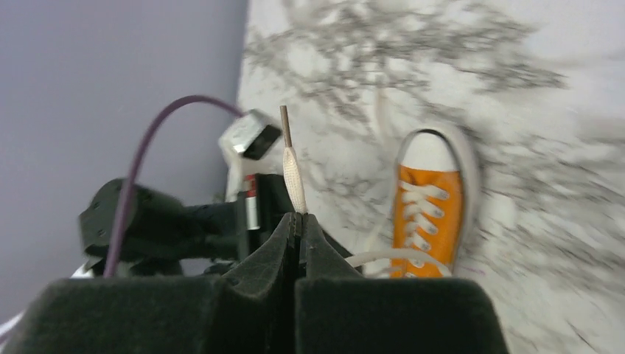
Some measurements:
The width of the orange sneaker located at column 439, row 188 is 78 mm.
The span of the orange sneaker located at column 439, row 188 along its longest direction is 127 mm.
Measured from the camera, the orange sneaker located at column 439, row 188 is 294 mm away.
